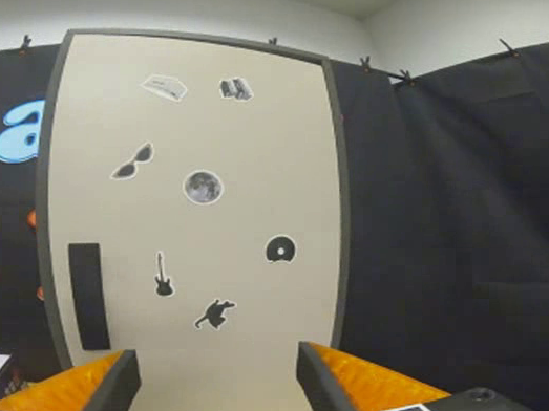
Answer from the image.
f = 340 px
For the tall cabinet at (195, 244) versus the black vertical handle at (88, 296), closer to the camera is the black vertical handle.
The vector from the black vertical handle at (88, 296) to point (231, 172) has a length of 220 mm.
Measured from the camera, point (449, 261) is 1162 mm away.
Relative to the camera, point (169, 410) sits at a depth of 348 mm.
